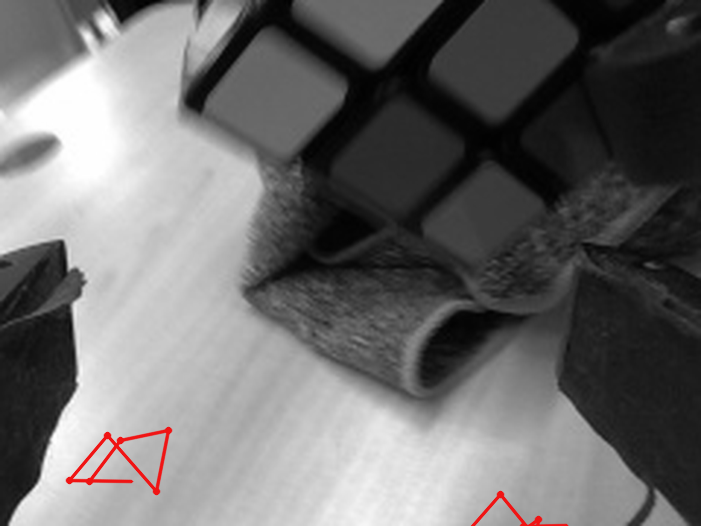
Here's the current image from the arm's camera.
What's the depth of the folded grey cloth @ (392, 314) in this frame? 216mm.
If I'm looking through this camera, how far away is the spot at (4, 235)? 335mm.
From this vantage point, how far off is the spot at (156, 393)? 227mm.
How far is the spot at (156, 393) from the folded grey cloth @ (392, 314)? 91mm.
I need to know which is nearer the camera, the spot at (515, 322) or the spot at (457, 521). The spot at (457, 521).
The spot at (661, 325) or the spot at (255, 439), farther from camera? The spot at (255, 439).
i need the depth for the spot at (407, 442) 196mm.
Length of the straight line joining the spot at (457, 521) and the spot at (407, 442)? 28mm.
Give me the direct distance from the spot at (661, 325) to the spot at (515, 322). 139mm.
